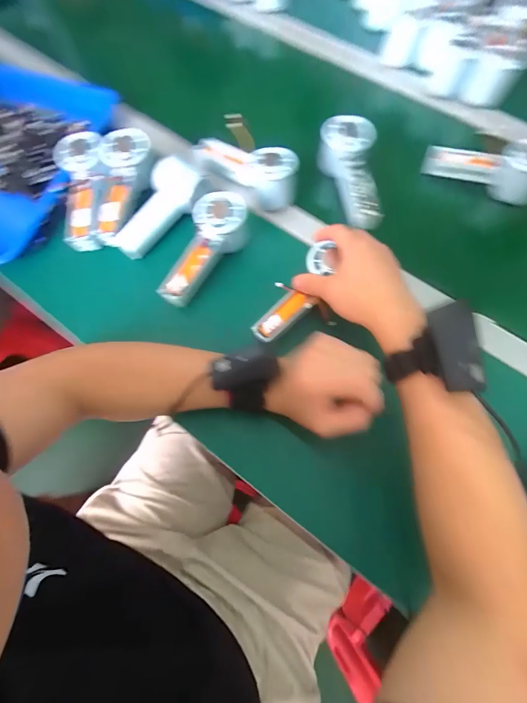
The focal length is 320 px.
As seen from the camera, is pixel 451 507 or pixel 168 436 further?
pixel 168 436

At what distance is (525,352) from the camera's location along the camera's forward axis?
1.367 feet

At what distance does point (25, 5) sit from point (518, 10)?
3.176 feet

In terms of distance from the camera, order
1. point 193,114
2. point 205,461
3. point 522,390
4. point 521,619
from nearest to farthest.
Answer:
point 521,619
point 522,390
point 205,461
point 193,114

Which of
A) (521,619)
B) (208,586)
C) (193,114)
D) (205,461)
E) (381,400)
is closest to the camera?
(521,619)

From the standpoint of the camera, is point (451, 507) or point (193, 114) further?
point (193, 114)

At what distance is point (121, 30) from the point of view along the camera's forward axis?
0.850m

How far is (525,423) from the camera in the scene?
362mm

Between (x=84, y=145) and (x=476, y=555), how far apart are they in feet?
2.021

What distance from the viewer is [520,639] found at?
0.191 metres

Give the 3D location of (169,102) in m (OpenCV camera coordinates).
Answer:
(-0.295, -0.785, 1.023)

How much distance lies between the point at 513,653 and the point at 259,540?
36.5 cm

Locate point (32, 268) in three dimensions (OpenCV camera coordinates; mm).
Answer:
(-328, -118, 460)

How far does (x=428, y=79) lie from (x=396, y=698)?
802 millimetres

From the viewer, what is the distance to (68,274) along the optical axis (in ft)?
1.543

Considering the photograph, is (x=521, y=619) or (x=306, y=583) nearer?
(x=521, y=619)

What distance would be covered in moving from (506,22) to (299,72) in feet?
1.174

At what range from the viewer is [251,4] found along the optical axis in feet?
2.113

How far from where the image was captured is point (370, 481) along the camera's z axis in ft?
1.413

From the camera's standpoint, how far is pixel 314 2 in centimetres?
68.9

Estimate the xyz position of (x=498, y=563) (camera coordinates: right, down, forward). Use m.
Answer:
(0.155, 0.140, 0.215)

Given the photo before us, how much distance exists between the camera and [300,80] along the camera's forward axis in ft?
2.263

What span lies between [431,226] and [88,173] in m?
0.575
